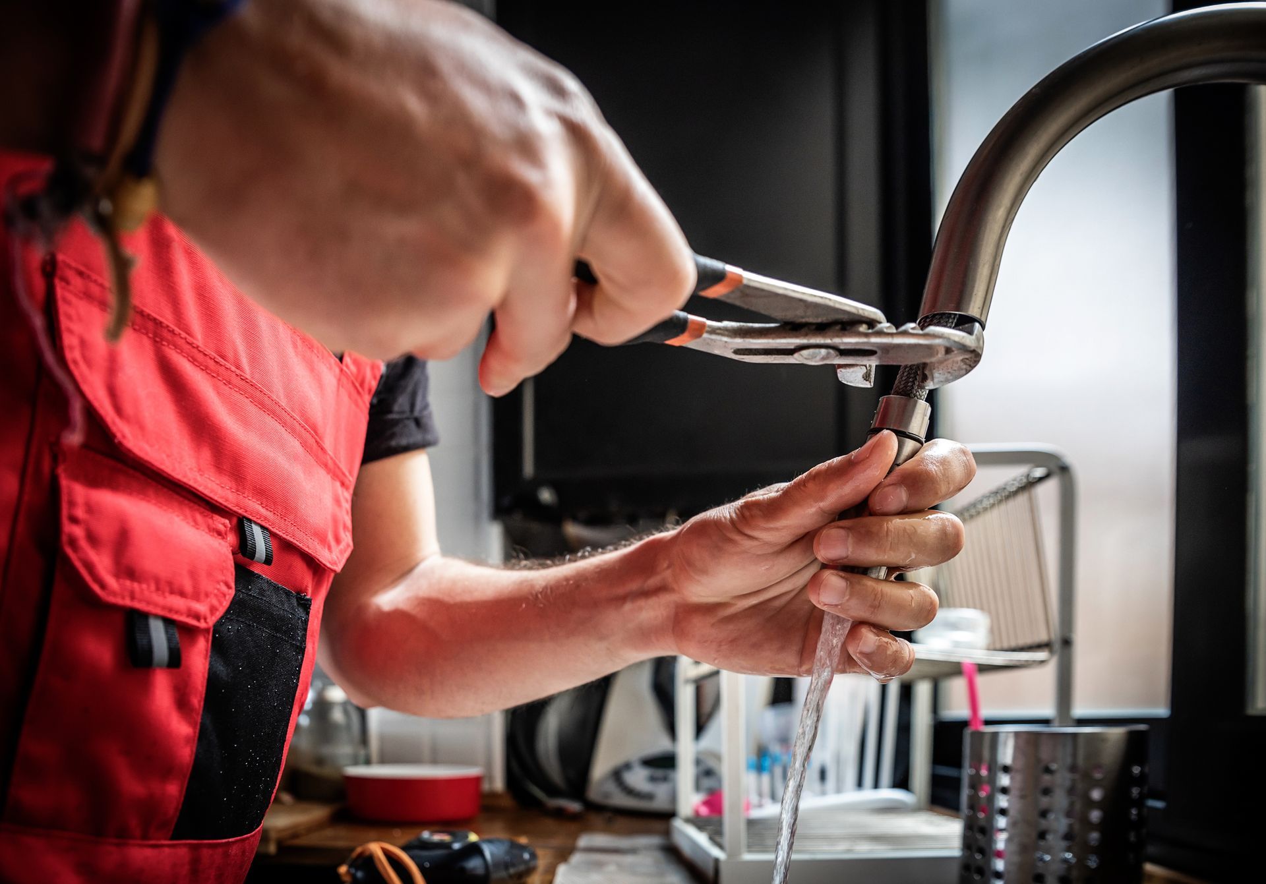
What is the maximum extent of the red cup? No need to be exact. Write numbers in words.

Thirteen centimetres.

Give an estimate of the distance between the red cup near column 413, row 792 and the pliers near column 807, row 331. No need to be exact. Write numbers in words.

Ninety-one centimetres.

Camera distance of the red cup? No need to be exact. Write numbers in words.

One hundred thirty-six centimetres.

